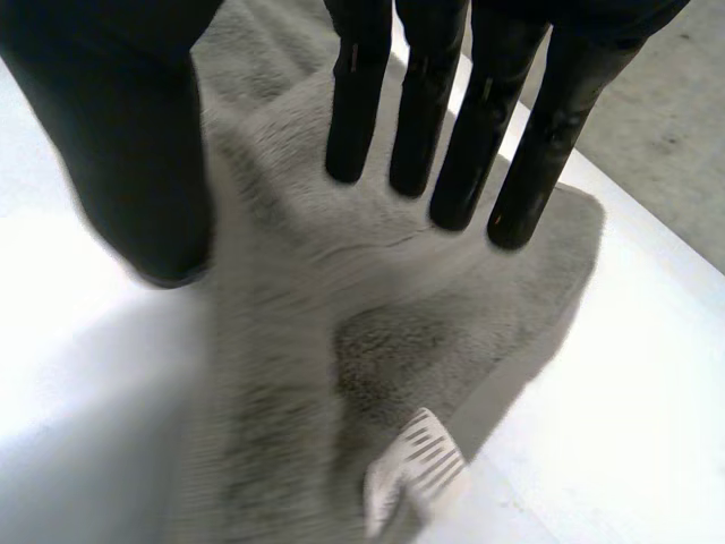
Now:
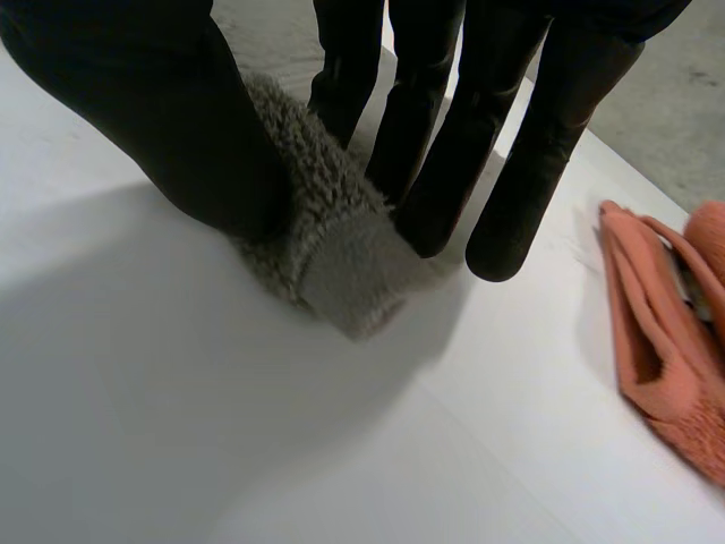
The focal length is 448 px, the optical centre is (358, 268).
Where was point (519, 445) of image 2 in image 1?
out of view
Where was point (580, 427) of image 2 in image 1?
out of view
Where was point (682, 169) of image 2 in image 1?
out of view
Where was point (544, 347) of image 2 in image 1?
out of view
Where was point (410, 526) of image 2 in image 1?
out of view
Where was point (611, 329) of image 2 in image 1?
out of view
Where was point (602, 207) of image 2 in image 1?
out of view
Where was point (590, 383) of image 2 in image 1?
out of view
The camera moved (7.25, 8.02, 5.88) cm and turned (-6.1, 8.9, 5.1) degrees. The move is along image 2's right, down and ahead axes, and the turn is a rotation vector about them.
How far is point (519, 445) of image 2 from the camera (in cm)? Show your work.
Same point in image 1: out of view, so can't triangulate
Depth: about 12.7 cm
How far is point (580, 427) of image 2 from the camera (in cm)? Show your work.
Same point in image 1: out of view, so can't triangulate
Depth: about 14.7 cm
